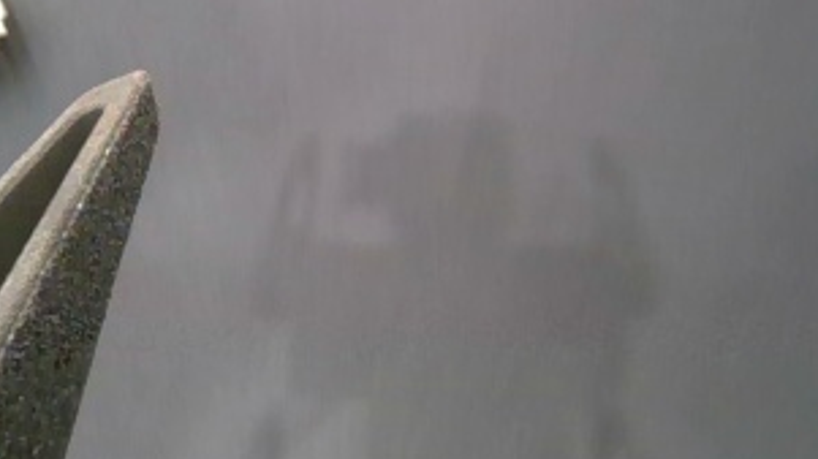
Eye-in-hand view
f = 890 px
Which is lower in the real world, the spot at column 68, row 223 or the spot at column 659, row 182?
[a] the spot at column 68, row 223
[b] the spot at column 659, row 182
b
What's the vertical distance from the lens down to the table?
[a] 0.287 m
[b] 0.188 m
a
